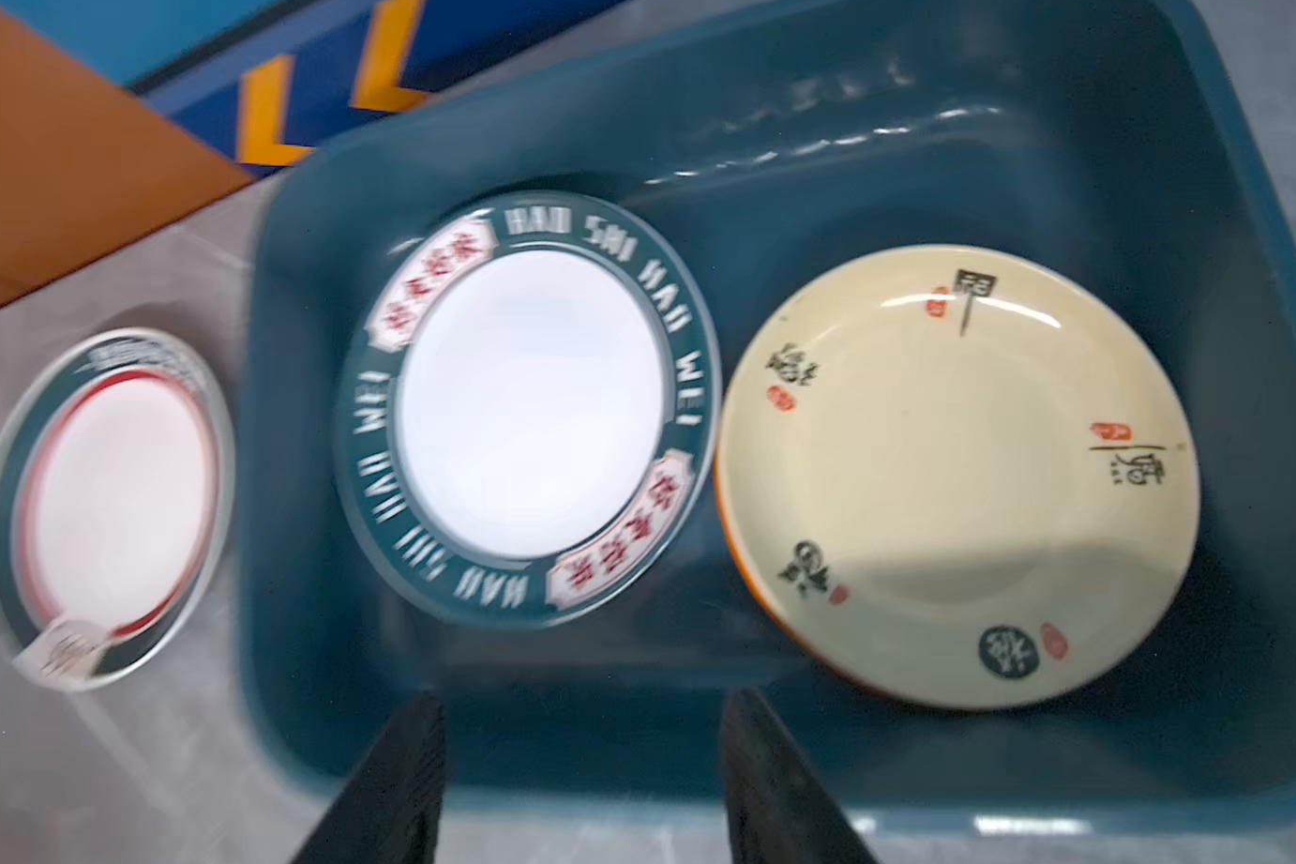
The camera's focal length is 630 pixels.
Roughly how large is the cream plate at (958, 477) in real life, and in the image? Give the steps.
True size: about 15.2 cm
Opposite edges: (903, 699), (1014, 256)
Size in the image = sqrt((1014 - 903)^2 + (699 - 256)^2) = 457 px
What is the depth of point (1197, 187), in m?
0.19
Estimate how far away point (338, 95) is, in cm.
36.2
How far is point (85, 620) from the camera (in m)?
0.35
